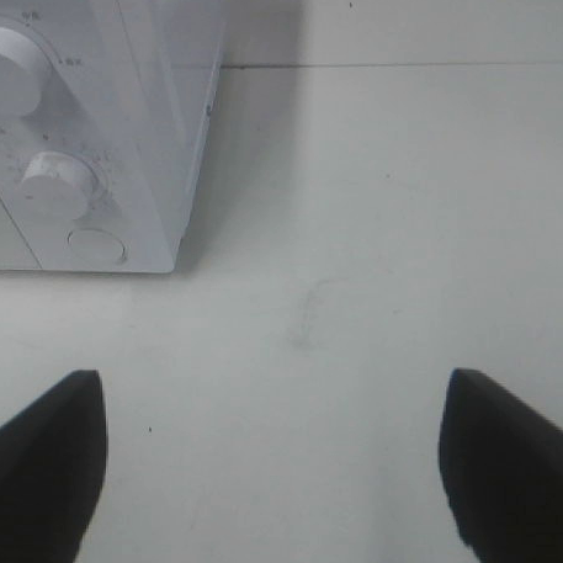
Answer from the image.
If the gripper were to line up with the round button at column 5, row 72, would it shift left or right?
left

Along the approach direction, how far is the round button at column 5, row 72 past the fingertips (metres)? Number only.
0.183

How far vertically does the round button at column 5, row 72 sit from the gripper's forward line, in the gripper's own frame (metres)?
up 0.050

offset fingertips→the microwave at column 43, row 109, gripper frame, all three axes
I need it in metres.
left 0.108, up 0.030, forward 0.214

